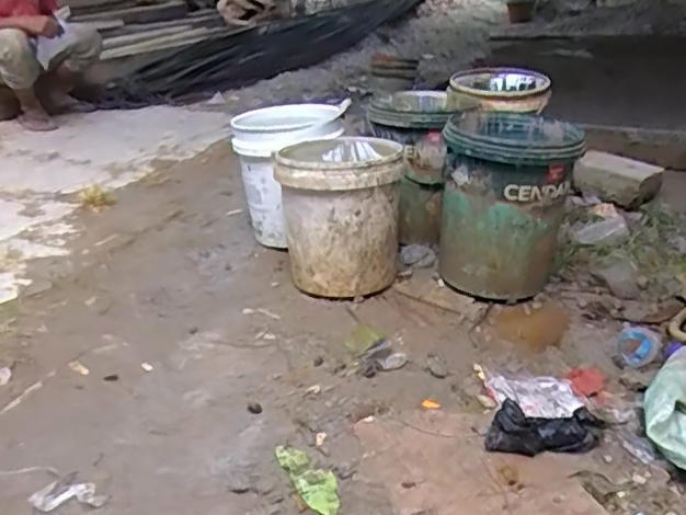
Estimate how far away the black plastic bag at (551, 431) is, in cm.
107.0
